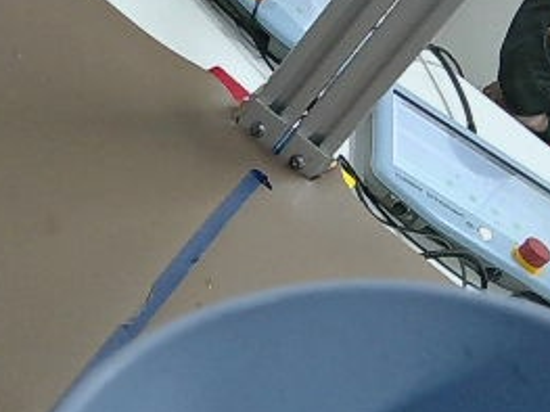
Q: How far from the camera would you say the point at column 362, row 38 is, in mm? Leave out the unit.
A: 568
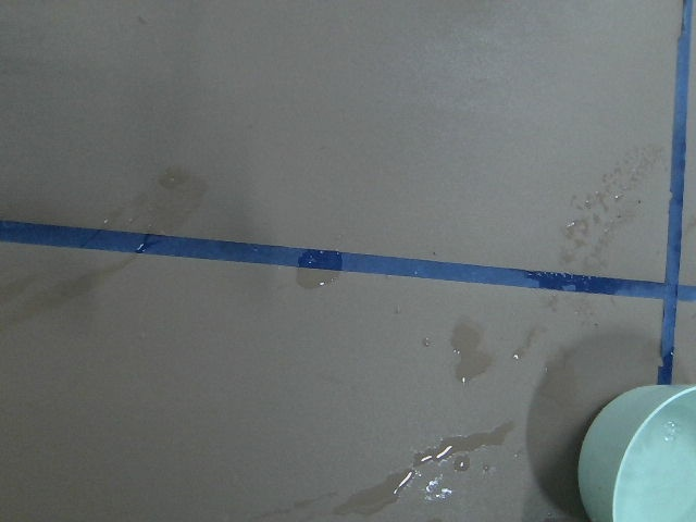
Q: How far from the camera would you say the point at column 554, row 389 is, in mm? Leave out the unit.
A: 292
